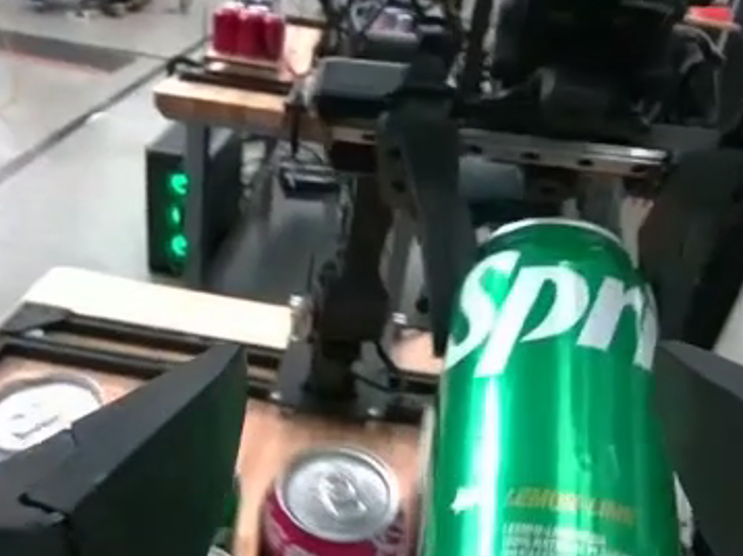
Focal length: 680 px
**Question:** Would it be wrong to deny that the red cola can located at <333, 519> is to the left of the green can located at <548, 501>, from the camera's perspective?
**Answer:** yes

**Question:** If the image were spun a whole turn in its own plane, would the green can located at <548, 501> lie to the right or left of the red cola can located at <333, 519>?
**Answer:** right

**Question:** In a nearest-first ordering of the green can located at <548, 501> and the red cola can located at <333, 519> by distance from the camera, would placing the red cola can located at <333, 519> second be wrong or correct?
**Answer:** correct

